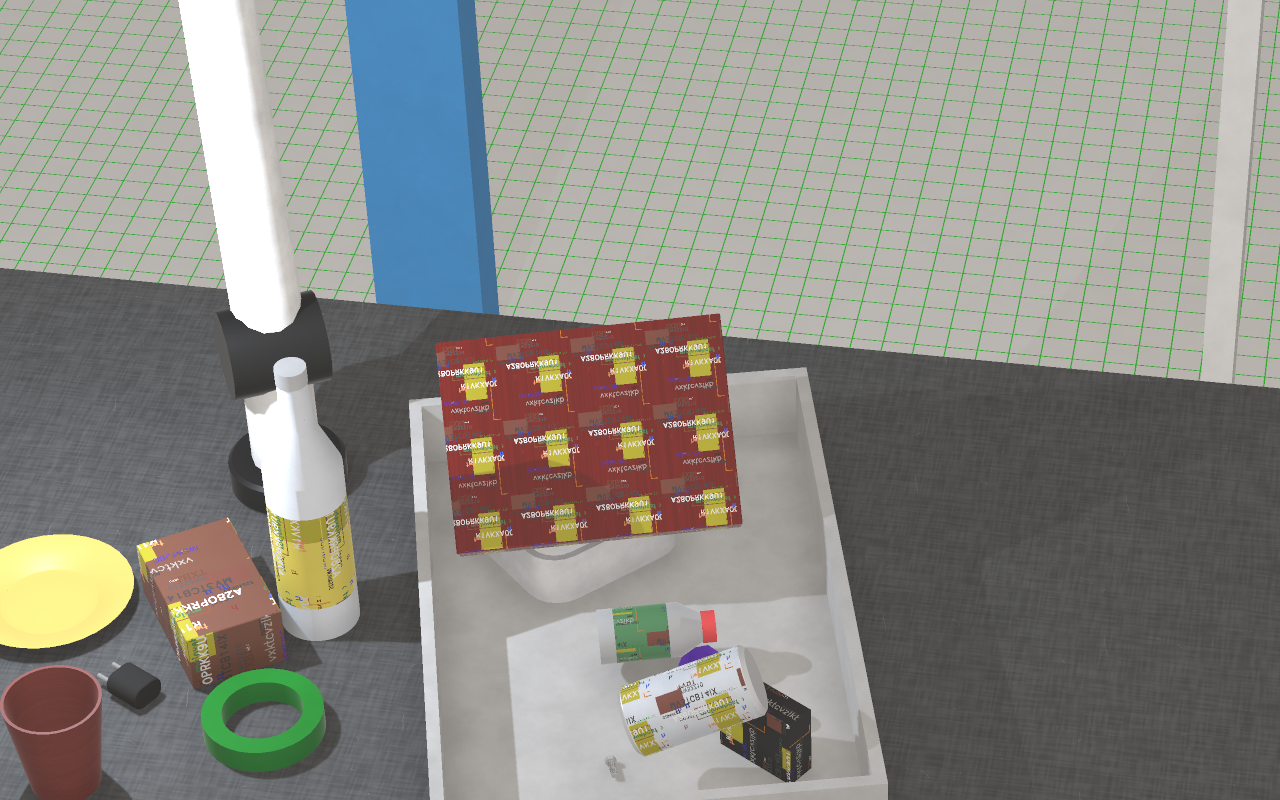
Work out how far the plate at <60, 589> is from the camera's viewpoint.
1: 5.85 m
2: 3.50 m
3: 2.10 m
2
Please tell me the depth of the box at <212, 603> as seen from the camera.
1: 3.39 m
2: 9.00 m
3: 5.52 m
1
How far away from the viewer does the can at <692, 701> sit?
1: 6.49 m
2: 1.56 m
3: 3.19 m
4: 0.77 m
3
How far is the can at <692, 701> located from the box at <212, 603>?
1: 0.50 m
2: 0.17 m
3: 0.29 m
4: 0.86 m
1
Where along the depth axis is point <571, 592>, counting from the camera?
1: 7.28 m
2: 3.46 m
3: 32.33 m
4: 15.34 m
2
In this picture, how far from the camera is point <496, 599>?
1: 7.05 m
2: 3.47 m
2
Please identify which of point <996, 287> and point <76, 551> is nearest the camera.
1: point <996, 287>
2: point <76, 551>
2
